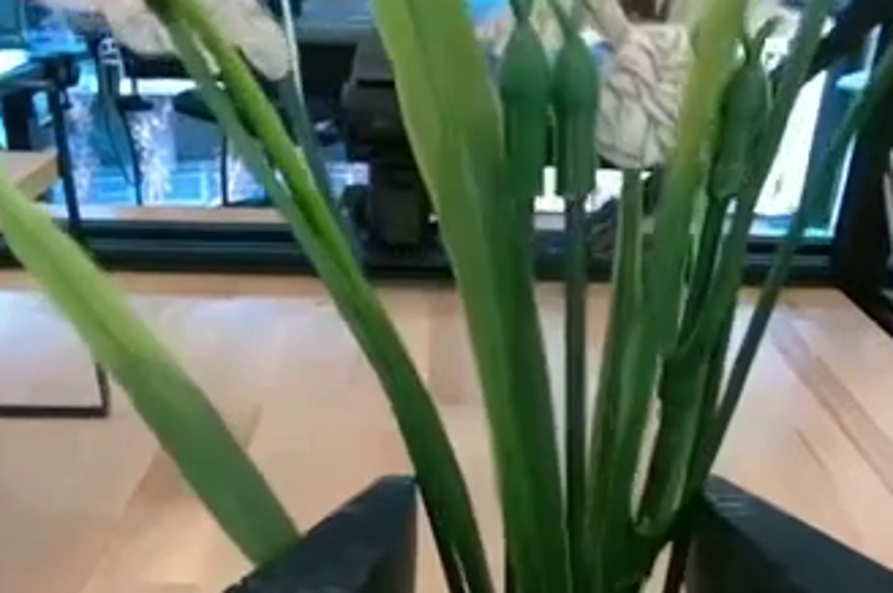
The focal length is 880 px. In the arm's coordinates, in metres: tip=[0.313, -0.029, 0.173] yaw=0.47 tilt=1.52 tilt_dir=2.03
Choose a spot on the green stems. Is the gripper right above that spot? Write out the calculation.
Green stems: pixel (521, 463)
Where the gripper would land: (527, 514)
Offset right in the picture ≈ -0.002 m
Offset up in the picture ≈ -0.006 m (as if seen from straight overhead; perspective puts the point's pixel above the landing spot)
Picture right, in the arm's axes = (cos(yaw), sin(yaw)) = (cos(0.47), sin(0.47)) = (0.892, 0.453)
Picture up, in the arm's axes = (-sin(yaw), cos(yaw)) = (-0.453, 0.892)
Move = offset right × picture right + offset up × picture up = -0.002 × (0.892, 0.453) + (-0.006) × (-0.453, 0.892) = (0.001, -0.006) m
Target = tip + move = (0.313, -0.029) + (0.001, -0.006) = (0.314, -0.035) m
Length of the move = √(0.001² + (-0.006)²) = 0.006 m
Lined up (within 0.02 m)? 0.006 < 0.02, so yes
